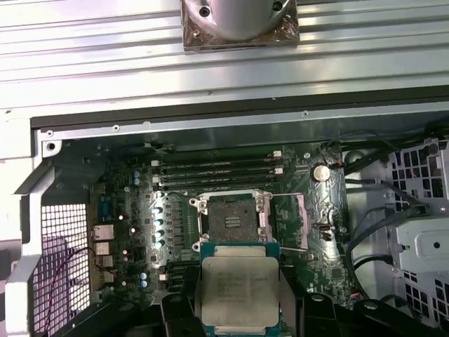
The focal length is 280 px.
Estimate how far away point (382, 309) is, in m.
0.105
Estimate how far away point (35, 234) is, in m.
0.214
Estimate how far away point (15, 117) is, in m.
0.375
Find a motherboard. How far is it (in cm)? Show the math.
Pixel: (165, 200)
Endpoints: (96, 225), (346, 223)
Size in the image = sqrt((346 - 96)^2 + (225 - 223)^2) = 250 px
Physical size ≈ 29.8 cm
Depth = focal length * physical size / size in the image = 280 * 29.8 / 250 = 33.4 cm
